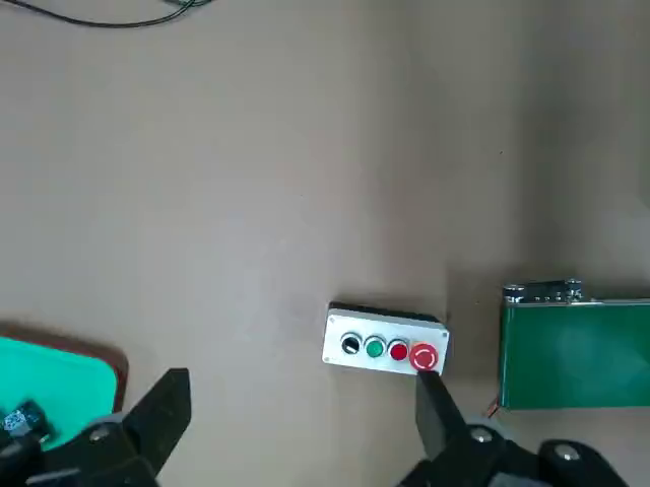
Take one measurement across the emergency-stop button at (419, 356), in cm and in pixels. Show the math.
Actual size ≈ 3.7 cm
Edges: (409, 356), (437, 356)
Apparent size = 437 - 409 = 28 px
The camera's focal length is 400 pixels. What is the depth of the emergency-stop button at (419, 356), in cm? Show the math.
Depth = focal length · actual size / apparent size = 400 · 3.7 / 28 = 52.9 cm
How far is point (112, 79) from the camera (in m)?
0.566
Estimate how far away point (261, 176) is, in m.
0.583
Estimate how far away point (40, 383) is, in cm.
62.2
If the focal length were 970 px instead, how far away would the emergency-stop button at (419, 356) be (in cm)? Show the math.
Depth = focal length · actual size / apparent size = 970 · 3.7 / 28 = 128.2 cm
